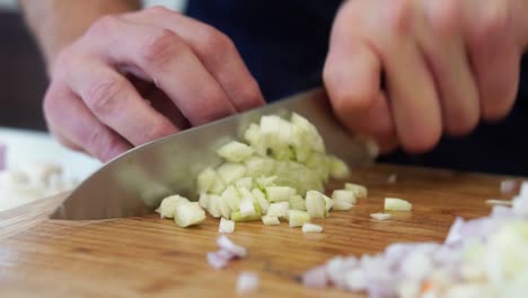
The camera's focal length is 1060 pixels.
Could a parallel gripper set to 9 centimeters close around the chef's knife at pixel (193, 156)? (yes/no)

Yes.

